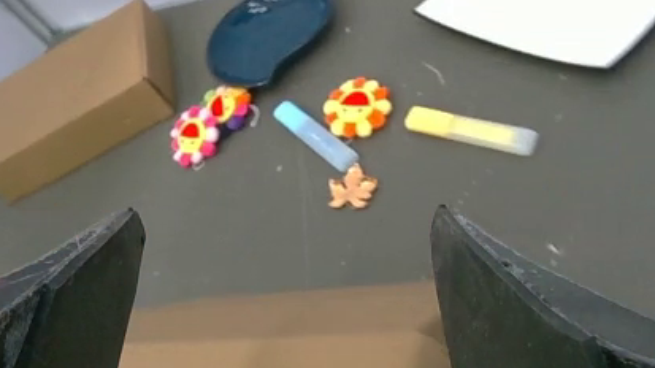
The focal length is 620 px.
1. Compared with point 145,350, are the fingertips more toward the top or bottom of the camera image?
The fingertips are closer to the top edge than point 145,350.
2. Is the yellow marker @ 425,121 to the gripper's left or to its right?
Right, I think.
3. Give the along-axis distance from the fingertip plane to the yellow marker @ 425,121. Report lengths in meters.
About 0.290 m along the axis.
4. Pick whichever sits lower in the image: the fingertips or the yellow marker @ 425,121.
The fingertips are lower in the image.
